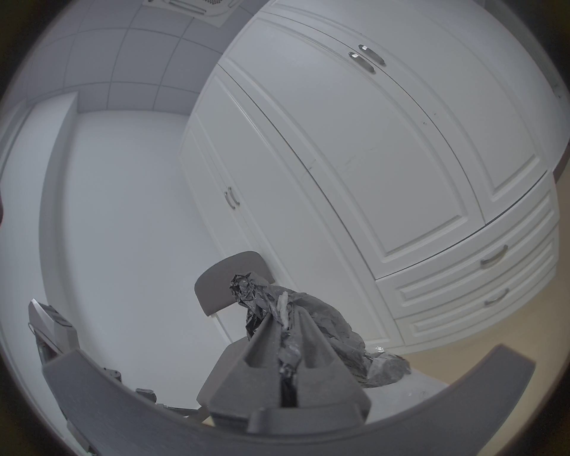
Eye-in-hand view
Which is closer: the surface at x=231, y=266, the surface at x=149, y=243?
The surface at x=231, y=266.
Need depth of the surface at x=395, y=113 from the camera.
Approx. 30.8 centimetres.
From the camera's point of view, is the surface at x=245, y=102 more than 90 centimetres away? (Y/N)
N.
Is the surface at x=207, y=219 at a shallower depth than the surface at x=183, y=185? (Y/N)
Y.
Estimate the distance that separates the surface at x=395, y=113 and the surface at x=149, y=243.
Approx. 143.1 centimetres.
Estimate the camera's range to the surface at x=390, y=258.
Approx. 42.6 centimetres.
